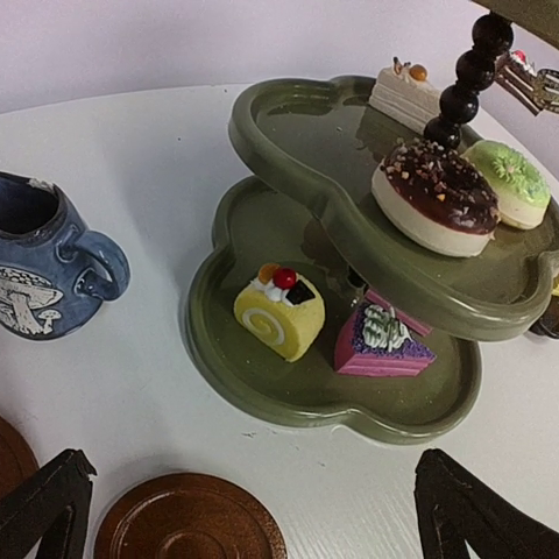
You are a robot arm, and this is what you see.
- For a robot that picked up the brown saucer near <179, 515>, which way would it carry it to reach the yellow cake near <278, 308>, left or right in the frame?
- right
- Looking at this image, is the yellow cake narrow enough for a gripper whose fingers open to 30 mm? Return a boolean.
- false
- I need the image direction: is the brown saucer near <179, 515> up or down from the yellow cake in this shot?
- down
